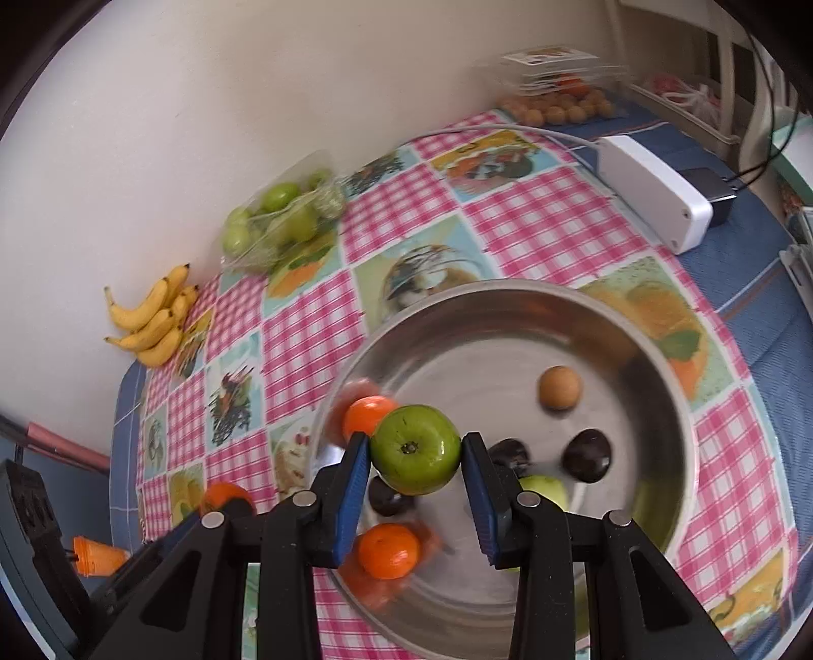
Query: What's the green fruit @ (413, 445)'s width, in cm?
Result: 3.3
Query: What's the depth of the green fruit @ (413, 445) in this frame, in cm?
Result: 11.1
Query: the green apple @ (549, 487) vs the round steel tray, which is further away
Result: round steel tray
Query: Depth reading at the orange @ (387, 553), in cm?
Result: 15.6
